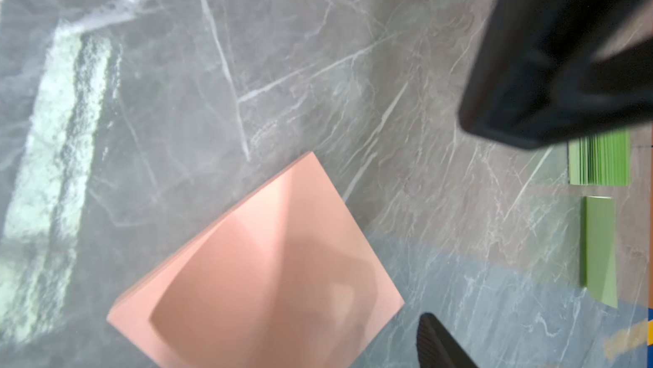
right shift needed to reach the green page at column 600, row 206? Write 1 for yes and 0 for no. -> 1
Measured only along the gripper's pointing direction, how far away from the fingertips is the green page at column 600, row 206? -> 146 mm
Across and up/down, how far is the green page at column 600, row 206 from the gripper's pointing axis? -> right: 233 mm / down: 51 mm
